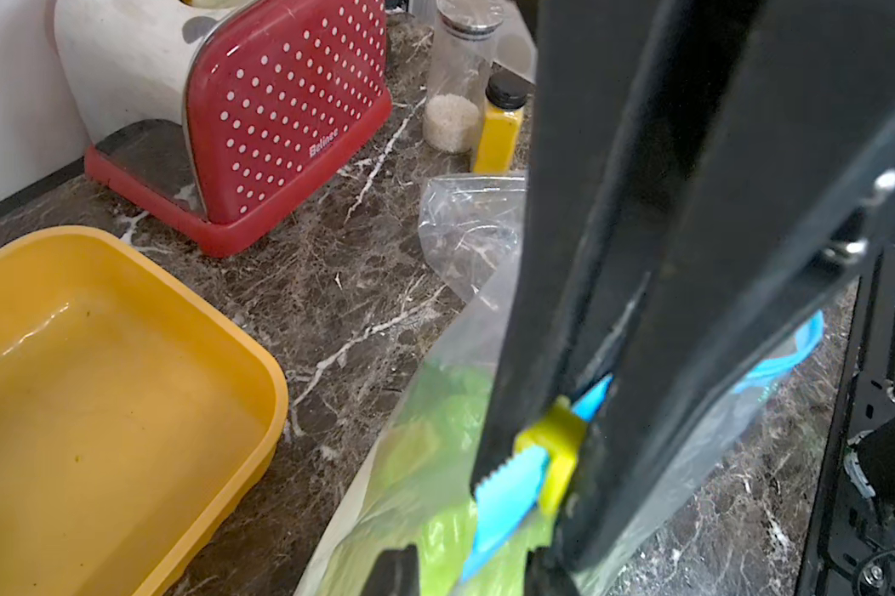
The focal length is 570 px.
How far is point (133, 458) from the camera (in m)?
0.404
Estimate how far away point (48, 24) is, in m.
0.512
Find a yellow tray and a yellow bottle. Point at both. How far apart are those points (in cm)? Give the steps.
Yellow tray: pixel (59, 374), depth: about 42.7 cm
Yellow bottle: pixel (507, 87), depth: about 57.6 cm
Gap in the image plane: about 42.0 cm
Depth gap = 57.6 - 42.7 = 14.9 cm
Distance = sqrt(gap in the image plane^2 + depth gap^2) = sqrt(42.0^2 + 14.9^2) = 44.6 cm
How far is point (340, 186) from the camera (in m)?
0.604
